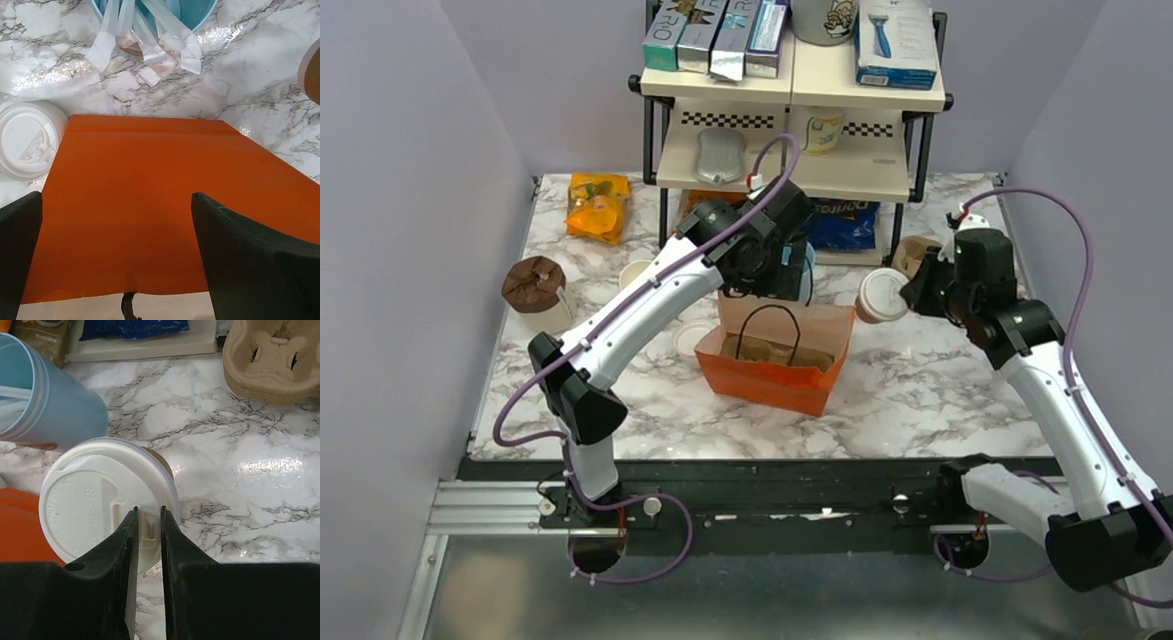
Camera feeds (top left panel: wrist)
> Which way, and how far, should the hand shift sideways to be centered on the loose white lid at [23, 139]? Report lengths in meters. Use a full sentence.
The left/right displacement of the loose white lid at [23, 139] relative to the tool tip is 0.127m to the left.
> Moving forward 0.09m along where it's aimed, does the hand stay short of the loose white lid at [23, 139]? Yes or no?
yes
